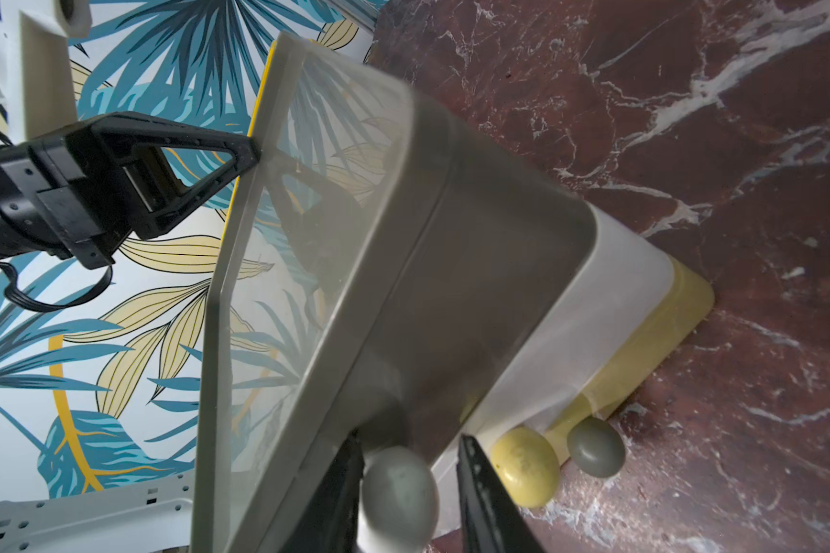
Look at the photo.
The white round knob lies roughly 15 millimeters from the fingertips.
